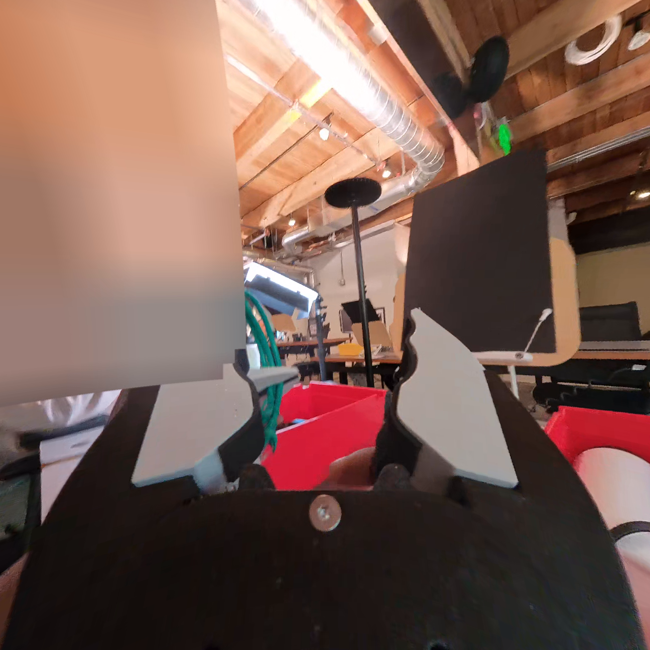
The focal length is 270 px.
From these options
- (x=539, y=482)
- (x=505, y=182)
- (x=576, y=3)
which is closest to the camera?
(x=539, y=482)

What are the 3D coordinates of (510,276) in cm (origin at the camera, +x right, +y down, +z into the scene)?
(35.4, -9.2, 52.0)

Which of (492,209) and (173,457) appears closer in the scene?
(173,457)

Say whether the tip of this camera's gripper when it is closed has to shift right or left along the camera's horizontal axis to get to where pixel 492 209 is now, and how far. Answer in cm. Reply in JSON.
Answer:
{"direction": "right", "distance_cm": 35.7}

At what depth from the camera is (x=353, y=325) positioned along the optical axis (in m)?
2.35

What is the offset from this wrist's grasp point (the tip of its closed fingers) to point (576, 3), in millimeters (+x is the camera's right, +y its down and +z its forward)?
(1950, -2490, 1973)

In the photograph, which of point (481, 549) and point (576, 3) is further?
point (576, 3)

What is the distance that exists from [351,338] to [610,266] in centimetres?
506.9

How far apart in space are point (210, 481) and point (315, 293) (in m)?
1.00

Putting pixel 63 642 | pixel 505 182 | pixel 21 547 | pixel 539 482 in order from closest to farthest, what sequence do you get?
1. pixel 63 642
2. pixel 539 482
3. pixel 505 182
4. pixel 21 547

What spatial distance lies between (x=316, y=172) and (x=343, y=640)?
4713 mm

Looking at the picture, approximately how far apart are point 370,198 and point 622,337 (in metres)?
1.89

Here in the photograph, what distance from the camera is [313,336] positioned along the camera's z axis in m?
4.25

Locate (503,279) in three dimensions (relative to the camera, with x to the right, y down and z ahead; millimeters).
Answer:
(345, -87, 527)

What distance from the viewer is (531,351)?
47.0 centimetres

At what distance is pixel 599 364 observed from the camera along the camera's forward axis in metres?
1.34

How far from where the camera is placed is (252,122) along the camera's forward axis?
9.925 feet

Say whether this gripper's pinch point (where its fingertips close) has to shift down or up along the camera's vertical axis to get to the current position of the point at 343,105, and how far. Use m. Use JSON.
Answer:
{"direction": "up", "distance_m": 2.418}

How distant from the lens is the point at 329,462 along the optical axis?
40.7 centimetres

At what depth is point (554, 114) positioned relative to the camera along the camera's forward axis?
124.56 inches

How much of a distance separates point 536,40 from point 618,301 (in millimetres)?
4506

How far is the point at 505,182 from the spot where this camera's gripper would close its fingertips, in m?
0.65

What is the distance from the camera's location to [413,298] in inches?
25.94

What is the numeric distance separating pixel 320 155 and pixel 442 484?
14.805 ft

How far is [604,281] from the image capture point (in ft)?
15.97

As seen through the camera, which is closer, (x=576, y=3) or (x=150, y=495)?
(x=150, y=495)

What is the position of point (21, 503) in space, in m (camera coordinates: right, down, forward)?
(-0.813, 0.479, 0.731)
